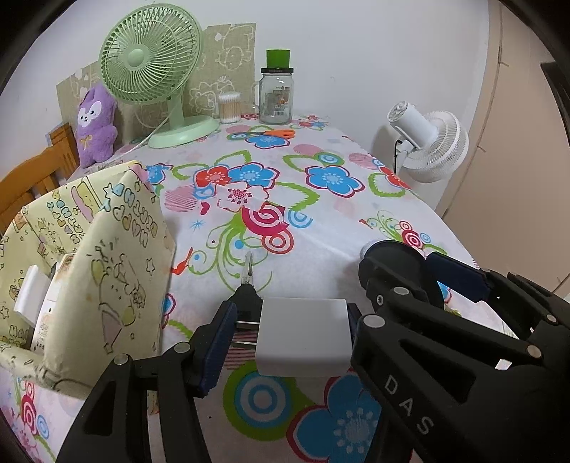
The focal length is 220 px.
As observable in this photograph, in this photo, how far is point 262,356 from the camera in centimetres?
9.0

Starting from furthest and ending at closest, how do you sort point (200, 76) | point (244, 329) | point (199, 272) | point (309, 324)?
point (200, 76), point (199, 272), point (244, 329), point (309, 324)

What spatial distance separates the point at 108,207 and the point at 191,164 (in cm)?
25.2

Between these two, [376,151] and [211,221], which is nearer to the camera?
[211,221]

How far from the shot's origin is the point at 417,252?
0.461ft

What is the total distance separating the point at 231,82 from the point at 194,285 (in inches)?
21.56

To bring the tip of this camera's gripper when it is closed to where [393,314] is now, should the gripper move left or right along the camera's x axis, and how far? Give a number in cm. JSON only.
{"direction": "right", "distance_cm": 4.1}

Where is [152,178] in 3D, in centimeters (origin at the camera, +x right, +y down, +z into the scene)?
(-20.9, -10.9, 28.1)

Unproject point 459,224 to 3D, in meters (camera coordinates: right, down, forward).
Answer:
(0.963, -0.139, 0.939)

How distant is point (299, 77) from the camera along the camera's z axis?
47.7 centimetres

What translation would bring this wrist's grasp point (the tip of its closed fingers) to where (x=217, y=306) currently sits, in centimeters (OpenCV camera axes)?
(-5.3, 1.0, 2.8)

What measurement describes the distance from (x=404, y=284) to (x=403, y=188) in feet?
0.853

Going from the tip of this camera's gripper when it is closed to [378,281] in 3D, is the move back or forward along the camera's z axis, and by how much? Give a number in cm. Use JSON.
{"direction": "back", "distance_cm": 2.8}

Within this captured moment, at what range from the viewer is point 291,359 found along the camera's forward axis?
0.089 m

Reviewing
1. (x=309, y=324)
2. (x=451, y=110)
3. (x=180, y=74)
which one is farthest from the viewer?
(x=451, y=110)

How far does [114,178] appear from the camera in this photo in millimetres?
121

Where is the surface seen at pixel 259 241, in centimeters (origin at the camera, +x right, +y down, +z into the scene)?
(-2.6, -0.7, 20.3)

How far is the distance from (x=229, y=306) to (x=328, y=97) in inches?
26.62

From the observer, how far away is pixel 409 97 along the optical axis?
1.881ft

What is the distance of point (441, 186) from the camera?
38.28 inches

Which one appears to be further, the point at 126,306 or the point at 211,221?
the point at 211,221

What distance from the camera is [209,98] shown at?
458 mm

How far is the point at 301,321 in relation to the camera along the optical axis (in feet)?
0.337

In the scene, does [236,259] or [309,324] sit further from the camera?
[236,259]

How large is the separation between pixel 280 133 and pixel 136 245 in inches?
14.81

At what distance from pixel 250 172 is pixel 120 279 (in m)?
0.233

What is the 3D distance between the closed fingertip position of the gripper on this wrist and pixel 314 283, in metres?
0.051
